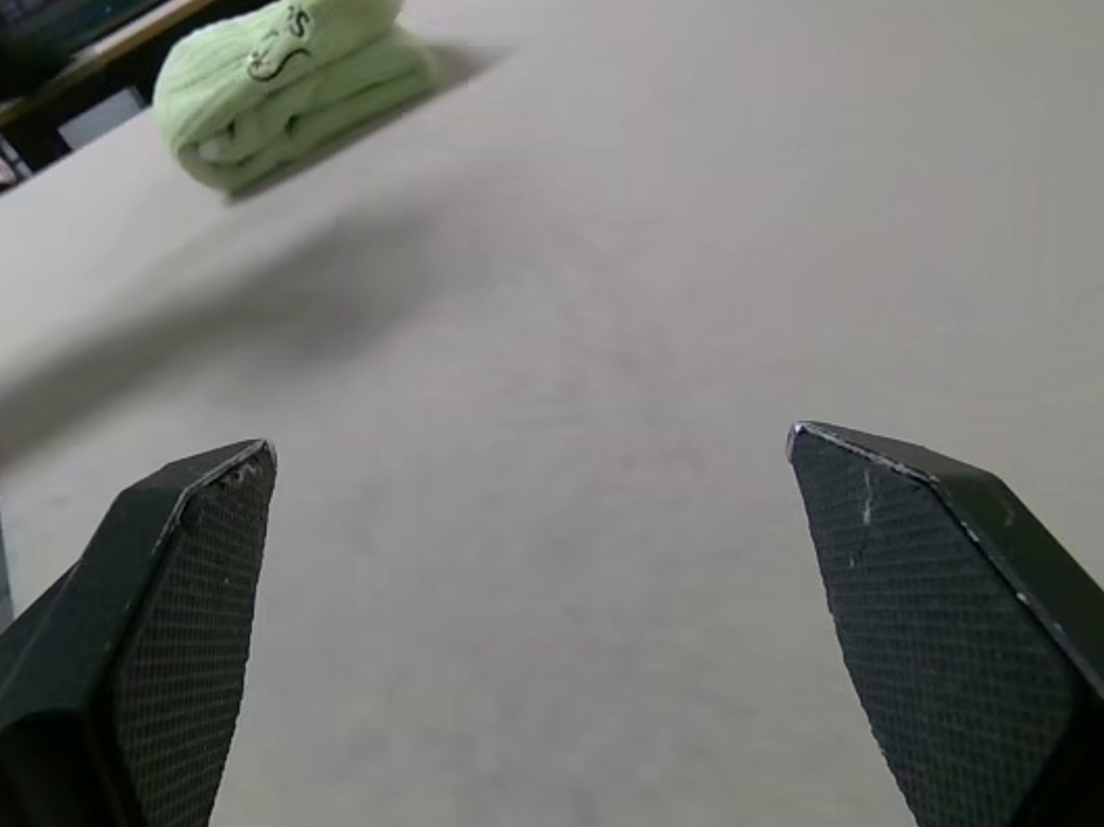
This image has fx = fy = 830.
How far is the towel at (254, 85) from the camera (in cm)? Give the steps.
Actual size ~ 14.0 cm
Opposite edges: (162, 135), (396, 11)
Size in the image = sqrt((396 - 162)**2 + (135 - 11)**2) = 265 px
Distance = focal length * actual size / size in the image = 830 * 14.0 / 265 = 43.8 cm
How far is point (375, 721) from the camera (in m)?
0.18
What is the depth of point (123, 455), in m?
0.31
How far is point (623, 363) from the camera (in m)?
0.23
